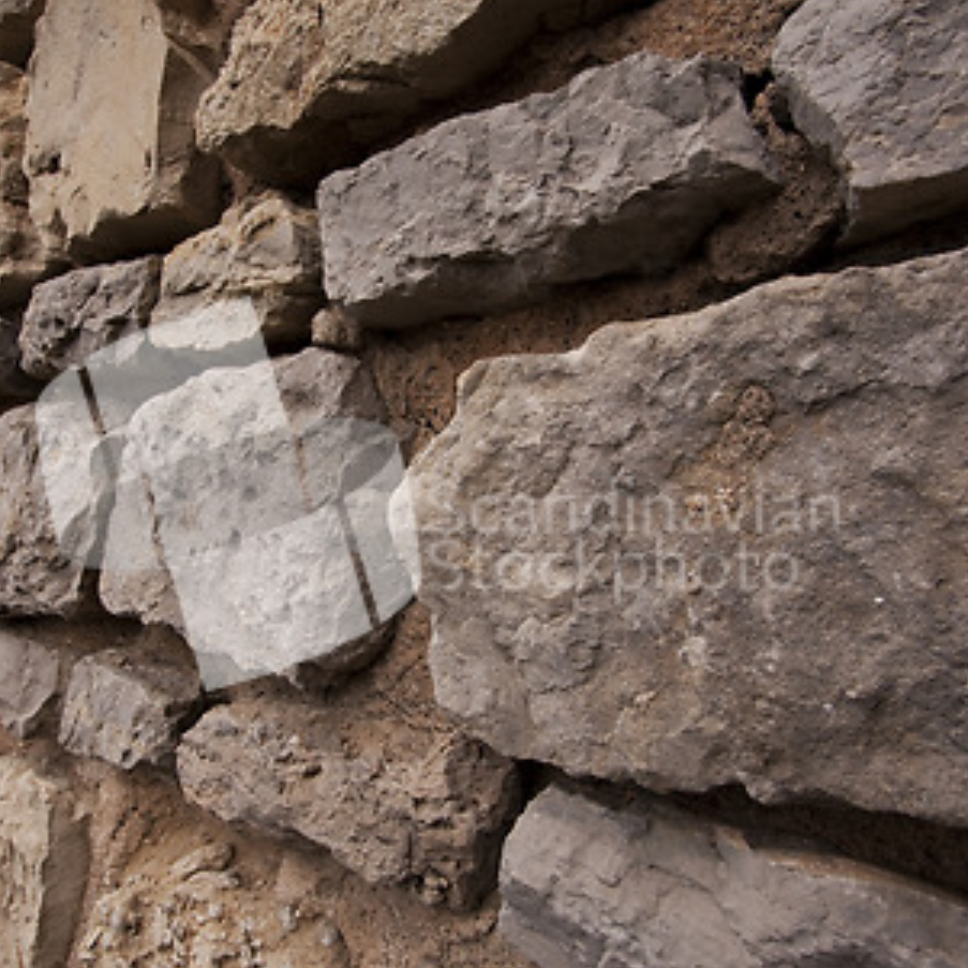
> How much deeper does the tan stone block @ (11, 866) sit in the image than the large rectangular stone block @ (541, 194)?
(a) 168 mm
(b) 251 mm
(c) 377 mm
c
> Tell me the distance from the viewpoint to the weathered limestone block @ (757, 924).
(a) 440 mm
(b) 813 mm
a
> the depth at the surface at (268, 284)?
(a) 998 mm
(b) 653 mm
b
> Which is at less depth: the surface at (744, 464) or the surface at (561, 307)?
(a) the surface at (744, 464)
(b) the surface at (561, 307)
a
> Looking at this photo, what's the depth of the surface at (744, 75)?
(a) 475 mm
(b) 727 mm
a
